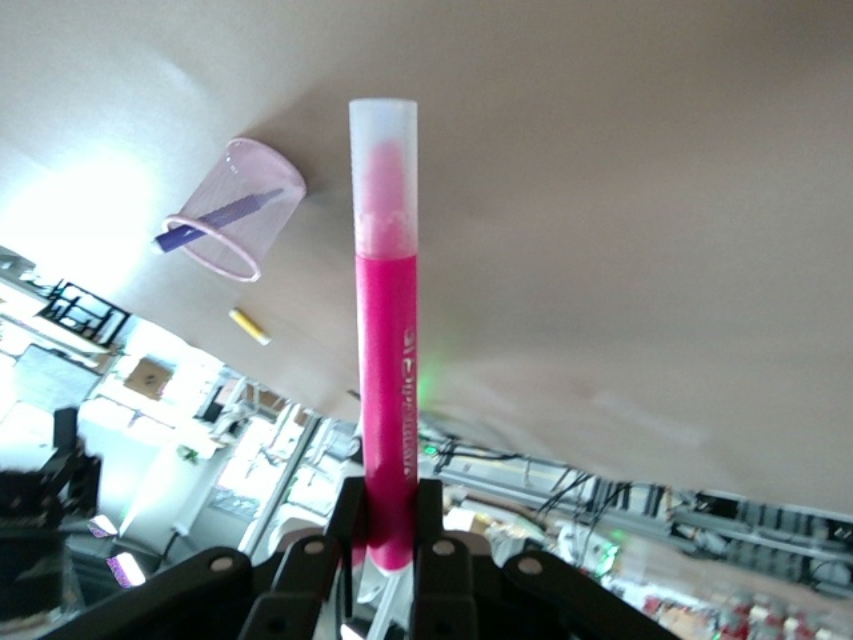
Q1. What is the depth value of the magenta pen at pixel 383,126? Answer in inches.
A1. 4.4 inches.

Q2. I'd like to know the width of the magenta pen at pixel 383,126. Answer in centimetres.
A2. 1.4 centimetres.

